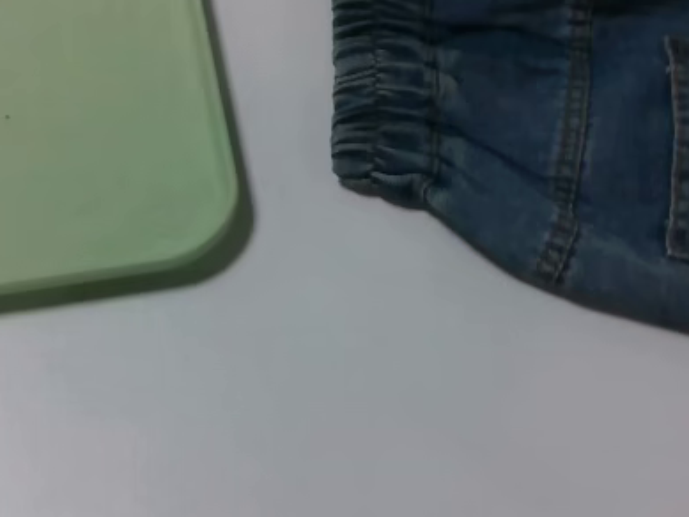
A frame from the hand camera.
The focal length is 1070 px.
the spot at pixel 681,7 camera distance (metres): 0.486
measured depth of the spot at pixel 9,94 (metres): 0.432
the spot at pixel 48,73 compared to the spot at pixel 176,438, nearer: spot at pixel 176,438
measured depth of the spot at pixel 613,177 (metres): 0.436
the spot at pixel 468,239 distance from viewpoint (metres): 0.419
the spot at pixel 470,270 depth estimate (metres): 0.412
